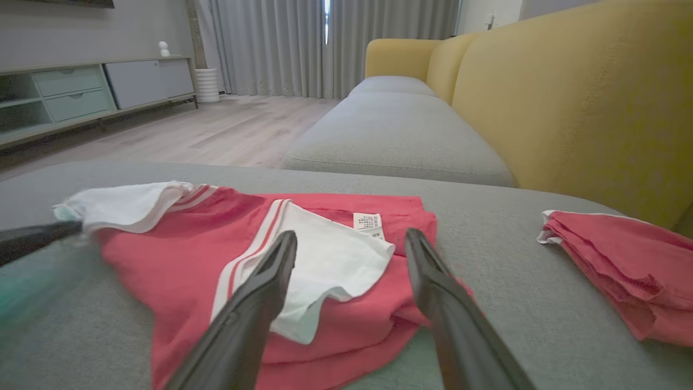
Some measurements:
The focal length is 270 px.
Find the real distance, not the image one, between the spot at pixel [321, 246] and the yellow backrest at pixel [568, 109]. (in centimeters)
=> 54.8 centimeters
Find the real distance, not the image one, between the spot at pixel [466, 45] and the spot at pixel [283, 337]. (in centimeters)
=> 165.9 centimeters
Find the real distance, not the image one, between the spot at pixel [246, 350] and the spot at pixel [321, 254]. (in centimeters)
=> 14.9 centimeters
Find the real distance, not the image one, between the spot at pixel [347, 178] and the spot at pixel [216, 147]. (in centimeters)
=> 158.5 centimeters
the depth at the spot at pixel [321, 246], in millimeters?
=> 221 millimeters
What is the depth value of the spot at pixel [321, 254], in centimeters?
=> 21.4 centimeters
